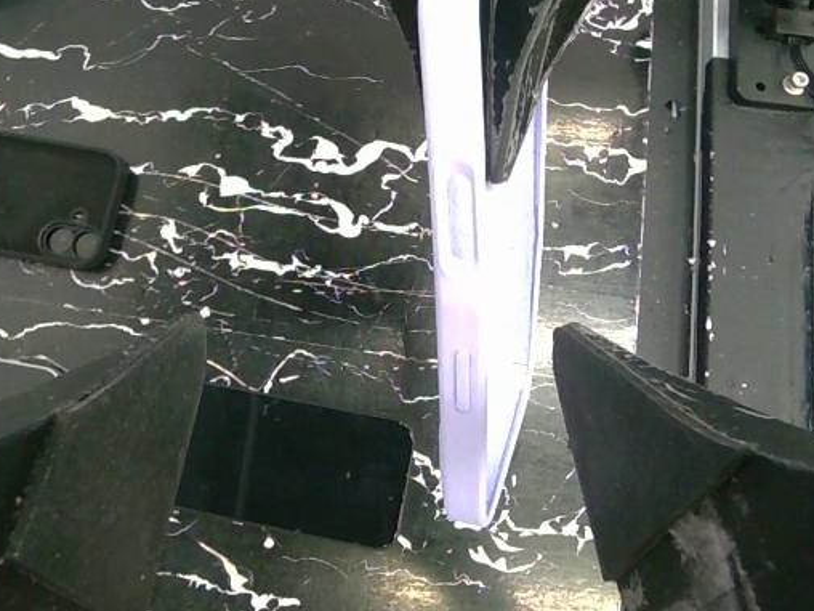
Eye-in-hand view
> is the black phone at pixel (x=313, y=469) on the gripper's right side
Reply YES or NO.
NO
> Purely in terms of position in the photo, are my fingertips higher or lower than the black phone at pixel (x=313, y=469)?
The fingertips are higher in the photo.
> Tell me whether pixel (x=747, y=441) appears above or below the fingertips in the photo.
Pixel (x=747, y=441) appears below the fingertips in the photo.
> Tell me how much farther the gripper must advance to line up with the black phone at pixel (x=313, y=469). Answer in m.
0.053 m more.
